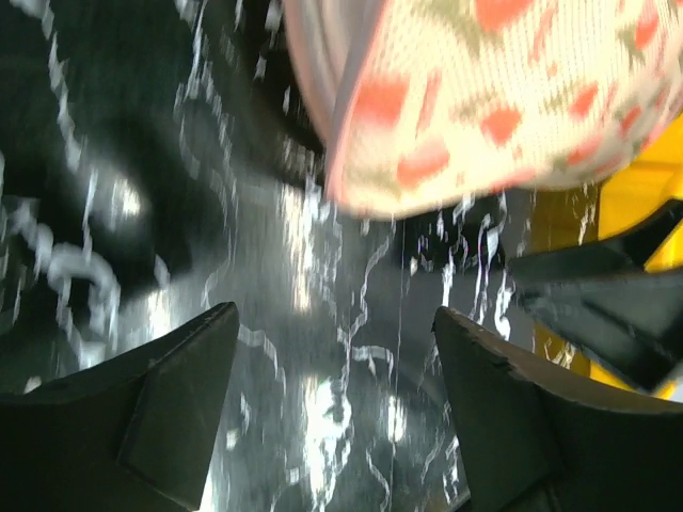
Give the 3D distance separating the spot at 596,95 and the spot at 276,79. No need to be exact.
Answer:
15 cm
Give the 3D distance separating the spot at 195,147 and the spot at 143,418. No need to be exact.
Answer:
10 cm
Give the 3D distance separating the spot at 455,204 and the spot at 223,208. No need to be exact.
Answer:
15 cm
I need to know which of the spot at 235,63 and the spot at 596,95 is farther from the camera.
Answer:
the spot at 596,95
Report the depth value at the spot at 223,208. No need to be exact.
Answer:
17 cm
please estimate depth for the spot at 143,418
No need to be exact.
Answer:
8 cm
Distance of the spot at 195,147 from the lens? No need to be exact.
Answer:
15 cm
